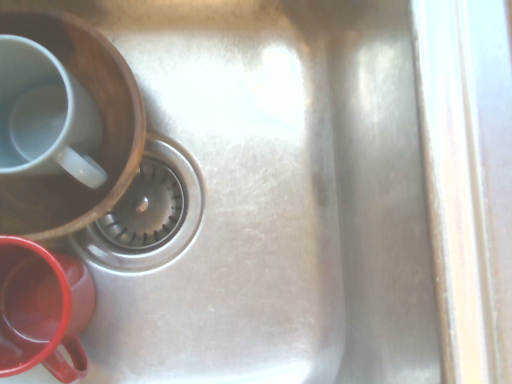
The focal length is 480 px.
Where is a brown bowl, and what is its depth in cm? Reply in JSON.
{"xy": [42, 207], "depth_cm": 39.0}
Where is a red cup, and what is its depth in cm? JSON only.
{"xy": [46, 287], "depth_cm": 39.2}
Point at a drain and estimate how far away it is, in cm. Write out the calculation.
Location: (148, 215)
Opposite edges: (122, 245), (174, 175)
Size in pixels = √((174 - 122)² + (245 - 175)²) = 87 px
Real size ≈ 7.4 cm
Distance = focal length × real size / size in pixels = 480 × 7.4 / 87 = 40.8 cm
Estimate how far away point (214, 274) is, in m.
0.408
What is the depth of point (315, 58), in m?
0.412
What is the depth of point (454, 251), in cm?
23.1
